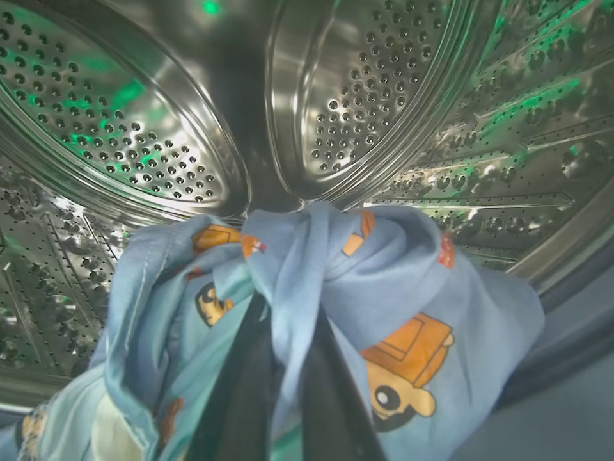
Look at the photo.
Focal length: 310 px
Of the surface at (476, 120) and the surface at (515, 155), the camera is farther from the surface at (476, 120).
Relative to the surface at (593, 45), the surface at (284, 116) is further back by five inches.
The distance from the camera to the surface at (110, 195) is fourteen inches.
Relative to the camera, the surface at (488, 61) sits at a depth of twelve inches.
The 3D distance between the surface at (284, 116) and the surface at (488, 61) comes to eight inches.
